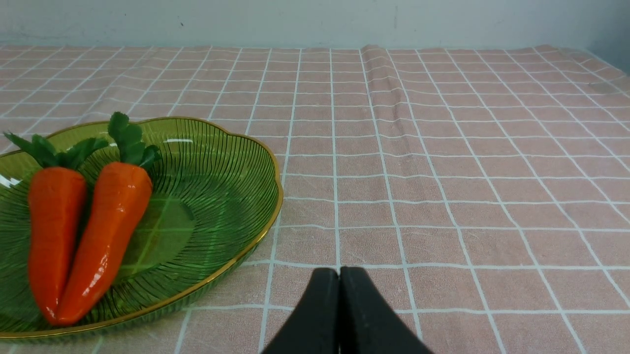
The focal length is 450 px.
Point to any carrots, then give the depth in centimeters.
[111, 231], 29.0 cm

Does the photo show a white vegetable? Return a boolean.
false

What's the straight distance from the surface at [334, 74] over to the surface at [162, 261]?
36.4 cm

